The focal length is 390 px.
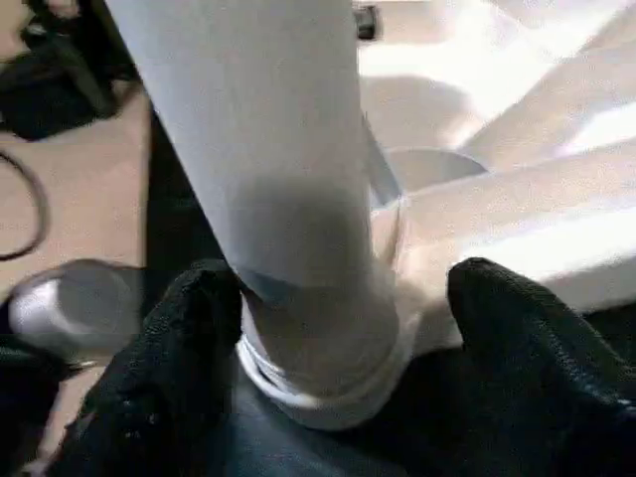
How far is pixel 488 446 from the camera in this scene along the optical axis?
0.514ft

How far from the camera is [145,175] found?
0.298 meters

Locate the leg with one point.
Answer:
(289, 149)
